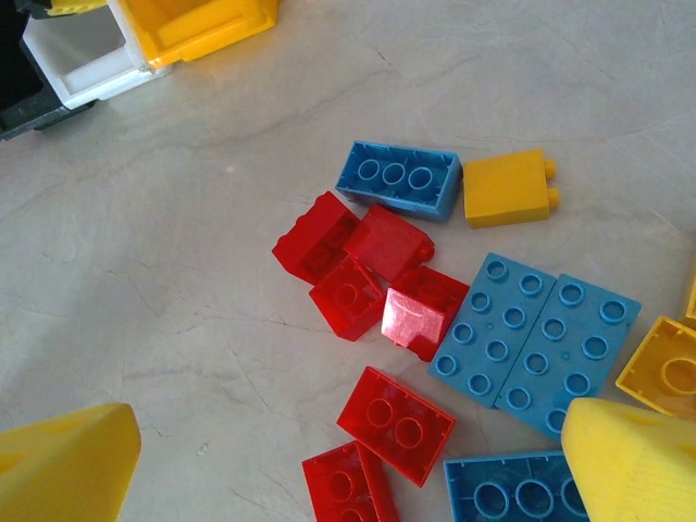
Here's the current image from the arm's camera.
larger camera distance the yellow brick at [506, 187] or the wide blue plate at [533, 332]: The yellow brick.
